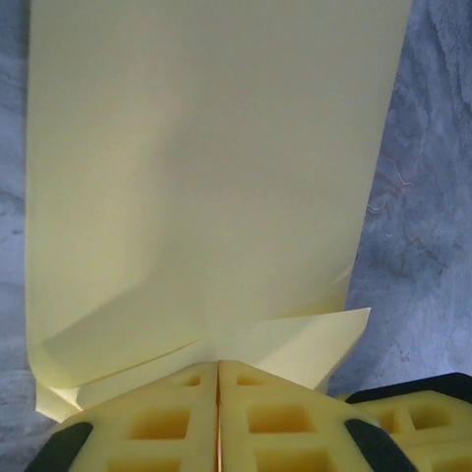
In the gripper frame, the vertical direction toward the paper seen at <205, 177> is up.
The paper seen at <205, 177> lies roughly 4.9 cm from the fingertips.
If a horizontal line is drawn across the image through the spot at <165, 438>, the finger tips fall above it.
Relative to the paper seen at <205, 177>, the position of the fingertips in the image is lower.
